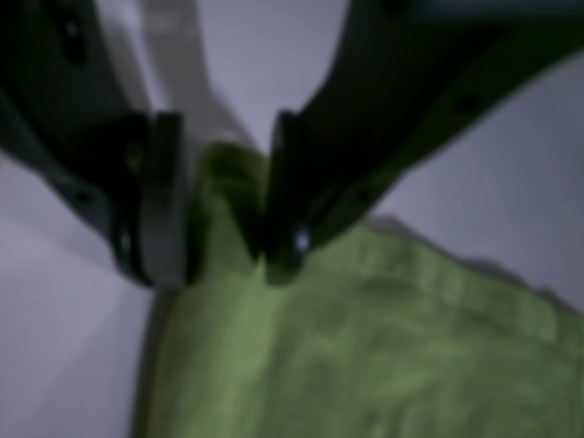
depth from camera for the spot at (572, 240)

11.2 in

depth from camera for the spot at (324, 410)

5.0 in

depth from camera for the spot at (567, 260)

10.7 in

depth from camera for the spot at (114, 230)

3.1 in

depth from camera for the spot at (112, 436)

3.7 in

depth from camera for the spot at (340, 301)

5.7 in

